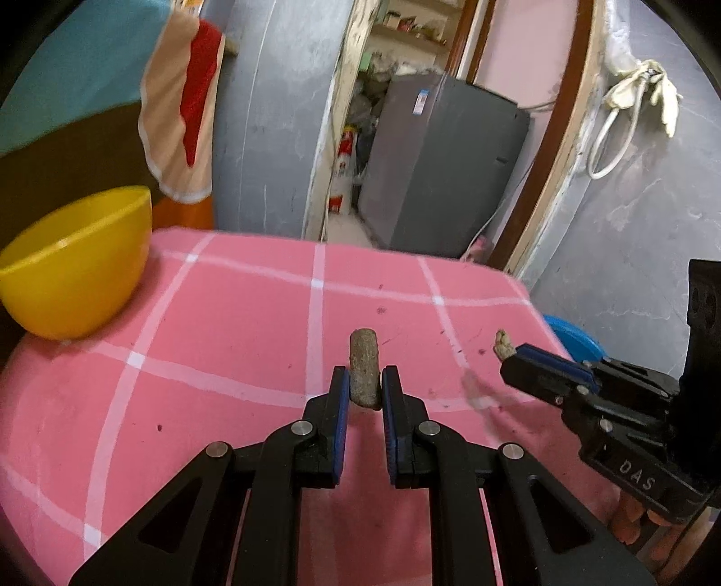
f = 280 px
Input: For the surface at (340, 216) and the surface at (350, 410), which is farther from the camera? Format: JSON
Output: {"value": "surface at (340, 216)"}
Input: What's the straight distance from the surface at (252, 317) over to the surface at (340, 216), in centimeters? Round it. Format: JSON
Output: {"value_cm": 143}
Input: which of the surface at (308, 191) and the surface at (252, 317) does the camera see from farther away
Format: JSON
Output: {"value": "surface at (308, 191)"}
